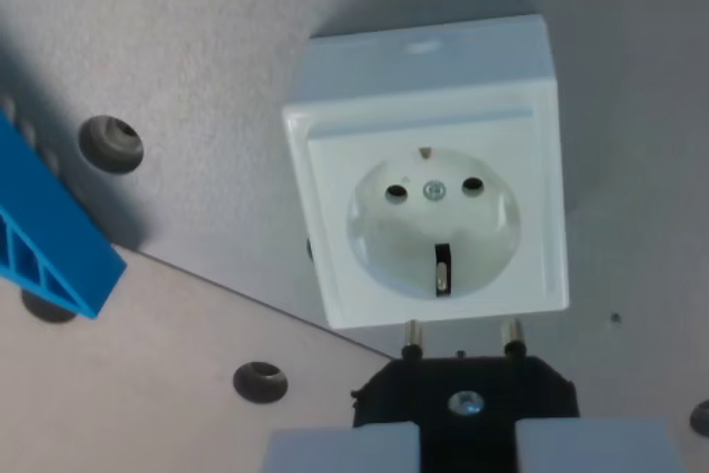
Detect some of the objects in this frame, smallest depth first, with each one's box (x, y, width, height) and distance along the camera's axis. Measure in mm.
1. white power socket: [283, 15, 286, 314], 202 mm
2. blue plastic part: [0, 115, 126, 203], 222 mm

